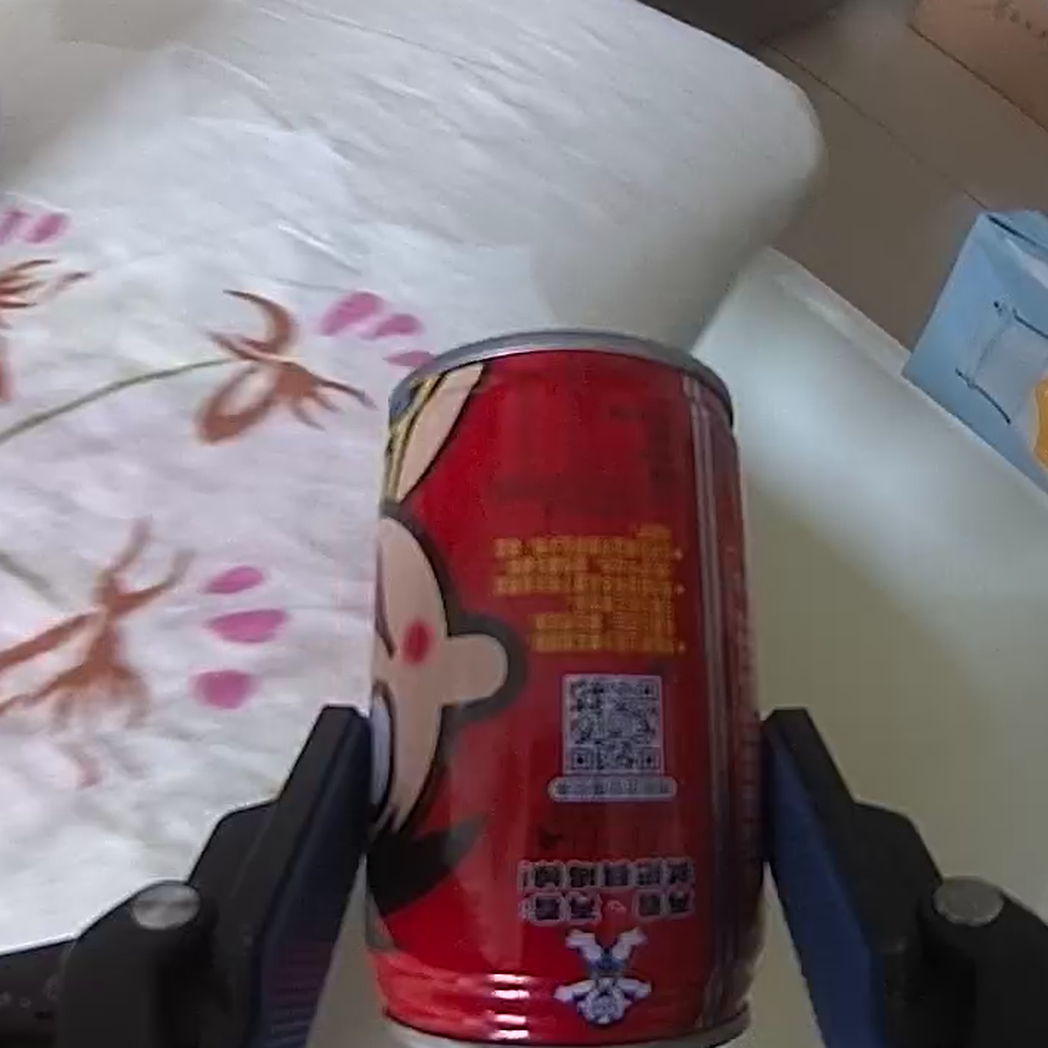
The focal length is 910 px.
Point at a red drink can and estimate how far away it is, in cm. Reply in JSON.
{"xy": [564, 870], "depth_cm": 8.8}
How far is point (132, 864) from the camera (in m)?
0.12
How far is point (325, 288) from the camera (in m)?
0.18
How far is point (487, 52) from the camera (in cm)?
24.0
